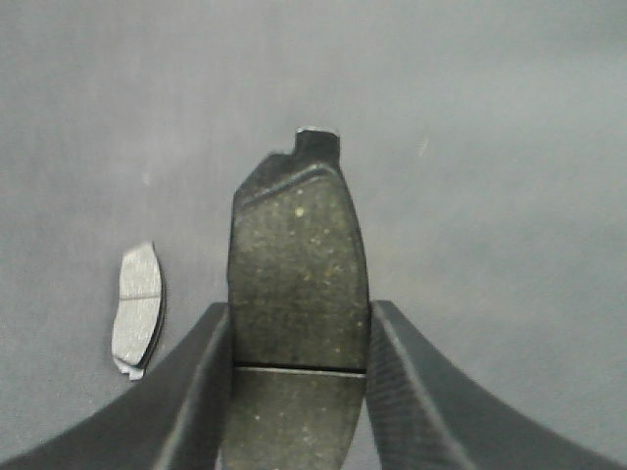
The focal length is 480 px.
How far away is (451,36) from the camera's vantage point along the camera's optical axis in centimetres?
59.7

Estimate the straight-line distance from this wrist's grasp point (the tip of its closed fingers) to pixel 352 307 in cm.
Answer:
1.5

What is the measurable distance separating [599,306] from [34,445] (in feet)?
1.46

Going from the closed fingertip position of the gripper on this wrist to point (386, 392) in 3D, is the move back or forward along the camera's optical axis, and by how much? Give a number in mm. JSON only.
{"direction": "back", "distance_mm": 20}

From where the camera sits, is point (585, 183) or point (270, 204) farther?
point (585, 183)

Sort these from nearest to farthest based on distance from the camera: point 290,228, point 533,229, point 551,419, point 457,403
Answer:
point 457,403 → point 290,228 → point 551,419 → point 533,229

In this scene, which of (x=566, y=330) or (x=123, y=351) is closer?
(x=123, y=351)

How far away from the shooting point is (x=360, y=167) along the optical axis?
481mm

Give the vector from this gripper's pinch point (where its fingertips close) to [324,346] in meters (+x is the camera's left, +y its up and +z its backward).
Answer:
(-0.005, -0.002, 0.005)

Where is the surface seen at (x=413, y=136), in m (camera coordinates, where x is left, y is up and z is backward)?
(-0.116, 0.080, -0.504)

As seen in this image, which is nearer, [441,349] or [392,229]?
[441,349]

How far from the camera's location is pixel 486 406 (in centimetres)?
7.5

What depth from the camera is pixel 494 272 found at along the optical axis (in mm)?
419

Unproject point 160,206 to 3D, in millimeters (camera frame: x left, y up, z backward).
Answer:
(132, 7, -453)

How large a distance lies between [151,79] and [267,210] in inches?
19.12

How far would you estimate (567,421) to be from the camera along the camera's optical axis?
0.35 m

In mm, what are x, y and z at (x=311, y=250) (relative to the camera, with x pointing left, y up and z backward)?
(-2, -9, -113)

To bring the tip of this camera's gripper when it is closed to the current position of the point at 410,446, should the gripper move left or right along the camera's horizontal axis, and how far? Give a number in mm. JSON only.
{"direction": "right", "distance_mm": 18}

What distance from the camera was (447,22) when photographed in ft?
2.02

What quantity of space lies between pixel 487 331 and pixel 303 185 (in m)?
0.33

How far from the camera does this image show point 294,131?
0.51 metres

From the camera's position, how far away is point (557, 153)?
19.45 inches

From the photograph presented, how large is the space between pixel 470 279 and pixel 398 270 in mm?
61

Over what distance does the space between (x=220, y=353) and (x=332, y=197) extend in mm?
43

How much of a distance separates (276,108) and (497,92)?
0.808ft

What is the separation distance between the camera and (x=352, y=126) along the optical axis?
0.51 meters

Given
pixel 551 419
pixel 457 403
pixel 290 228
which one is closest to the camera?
pixel 457 403
